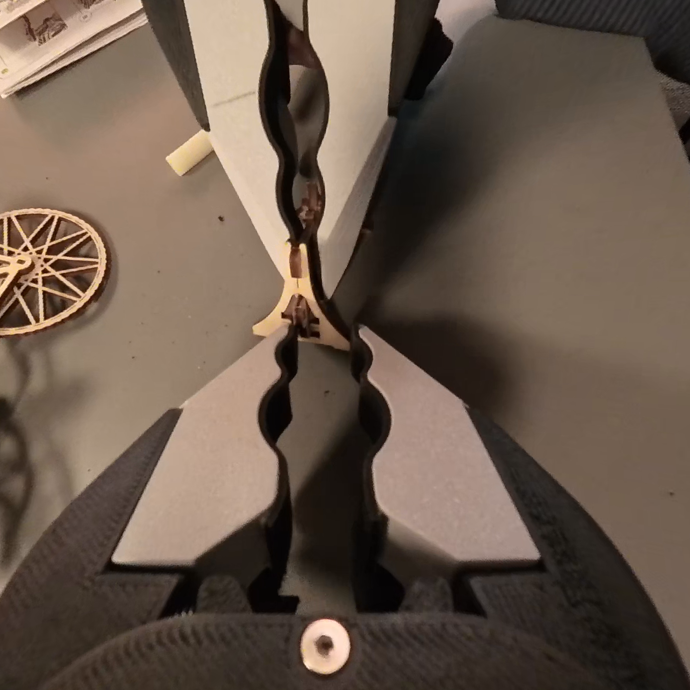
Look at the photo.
[INFO] point (24,37) z distance from camera: 23 cm
[INFO] point (672,66) camera distance: 21 cm
[INFO] point (655,161) distance from lens: 17 cm
[INFO] measured depth of point (529,115): 19 cm
